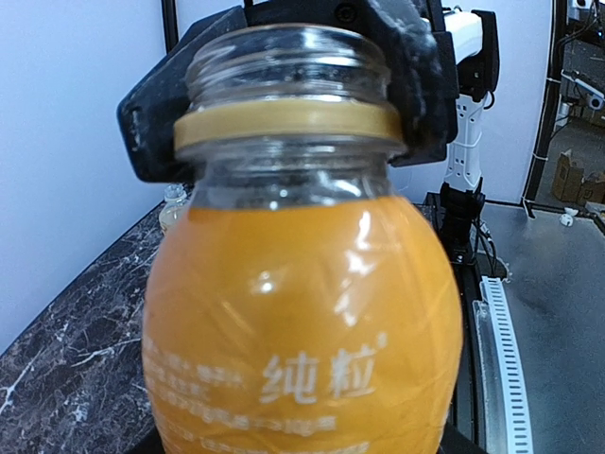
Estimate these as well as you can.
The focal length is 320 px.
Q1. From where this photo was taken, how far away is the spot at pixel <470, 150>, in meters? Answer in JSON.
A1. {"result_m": 0.474}

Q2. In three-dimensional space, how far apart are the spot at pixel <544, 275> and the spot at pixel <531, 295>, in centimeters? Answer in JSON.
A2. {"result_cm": 8.3}

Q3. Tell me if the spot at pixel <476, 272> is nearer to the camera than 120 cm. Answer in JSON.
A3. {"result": true}

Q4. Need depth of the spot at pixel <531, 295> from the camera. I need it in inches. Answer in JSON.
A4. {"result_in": 18.8}

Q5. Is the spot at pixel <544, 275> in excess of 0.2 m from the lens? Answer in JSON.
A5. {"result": true}

